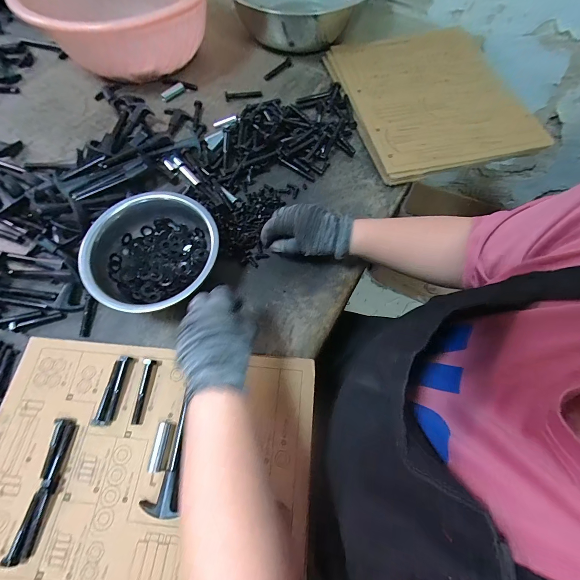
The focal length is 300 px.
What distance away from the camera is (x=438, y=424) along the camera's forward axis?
0.200 metres

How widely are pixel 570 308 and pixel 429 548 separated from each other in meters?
0.155

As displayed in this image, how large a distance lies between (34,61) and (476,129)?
0.969 meters

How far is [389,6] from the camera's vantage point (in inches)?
30.84

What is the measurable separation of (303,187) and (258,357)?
0.304 metres

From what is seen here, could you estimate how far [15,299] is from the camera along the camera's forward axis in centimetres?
42.3

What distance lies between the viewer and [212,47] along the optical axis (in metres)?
0.676

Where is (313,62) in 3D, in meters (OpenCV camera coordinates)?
(0.054, -0.521, 0.680)

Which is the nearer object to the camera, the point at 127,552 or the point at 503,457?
the point at 503,457

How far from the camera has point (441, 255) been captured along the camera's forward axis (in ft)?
1.246

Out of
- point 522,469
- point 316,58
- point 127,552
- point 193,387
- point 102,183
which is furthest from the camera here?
point 316,58

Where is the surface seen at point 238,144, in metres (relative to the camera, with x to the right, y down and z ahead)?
(-0.094, -0.266, 0.541)

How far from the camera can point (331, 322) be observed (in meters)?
0.418

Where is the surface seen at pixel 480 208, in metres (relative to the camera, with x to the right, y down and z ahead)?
(0.706, -0.304, 1.103)

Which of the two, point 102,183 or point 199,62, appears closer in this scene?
point 102,183

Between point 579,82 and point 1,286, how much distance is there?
4.209ft

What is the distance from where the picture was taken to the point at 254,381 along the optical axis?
37.3 cm

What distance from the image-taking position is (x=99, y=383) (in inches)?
14.76

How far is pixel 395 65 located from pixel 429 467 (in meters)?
0.799

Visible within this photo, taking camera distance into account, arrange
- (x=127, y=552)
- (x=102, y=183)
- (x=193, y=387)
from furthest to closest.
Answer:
(x=102, y=183) > (x=127, y=552) > (x=193, y=387)

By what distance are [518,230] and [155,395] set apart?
1.436 ft

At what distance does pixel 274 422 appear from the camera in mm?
356

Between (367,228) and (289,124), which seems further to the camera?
(289,124)
